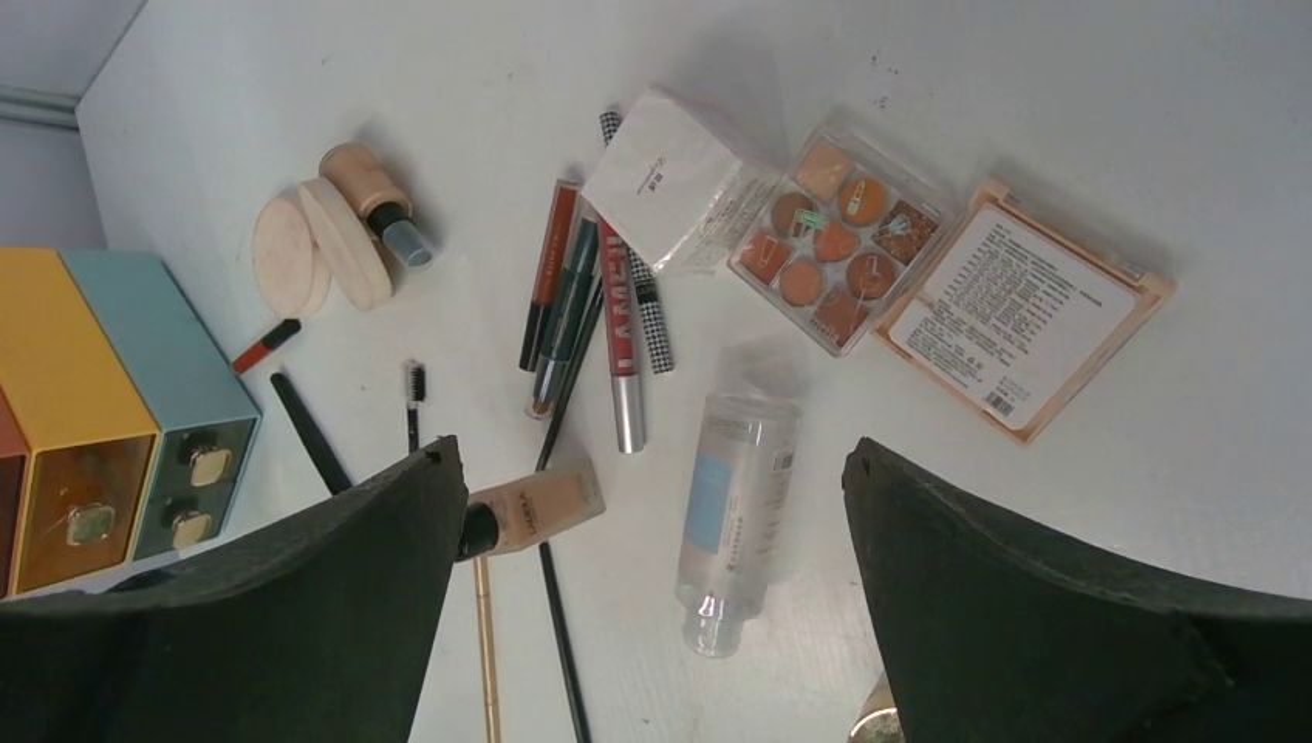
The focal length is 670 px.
To move the palette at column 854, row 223 toward the middle of the image, do I slide it left or right? Answer in JSON. -> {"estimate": "left"}
To slide the palette away from the tan foundation bottle at column 522, row 511, which way do I push it, left or right, from the camera's view? Answer in JSON. -> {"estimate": "right"}
